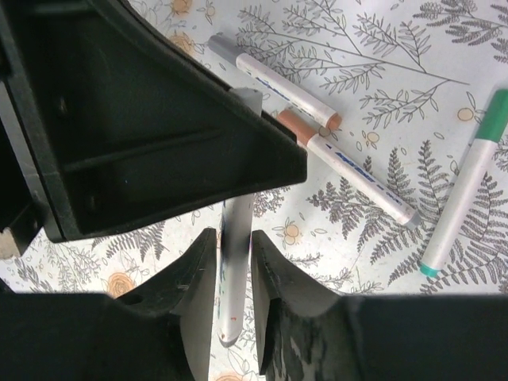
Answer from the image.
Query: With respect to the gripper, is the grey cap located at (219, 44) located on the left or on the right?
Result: Left for the grey cap located at (219, 44).
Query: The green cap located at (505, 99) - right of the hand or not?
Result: Yep.
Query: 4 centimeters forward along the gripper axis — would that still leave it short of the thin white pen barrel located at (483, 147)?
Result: Yep.
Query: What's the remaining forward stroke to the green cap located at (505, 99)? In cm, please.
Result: Estimated 8.9 centimeters.
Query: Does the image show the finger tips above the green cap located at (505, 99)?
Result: Nope.
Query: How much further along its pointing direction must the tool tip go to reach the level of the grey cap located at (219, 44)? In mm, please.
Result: Approx. 189 millimeters.
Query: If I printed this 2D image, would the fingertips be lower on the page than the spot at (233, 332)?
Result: Nope.
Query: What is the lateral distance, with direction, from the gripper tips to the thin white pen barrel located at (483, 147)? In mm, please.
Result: From here, 151 millimeters to the right.
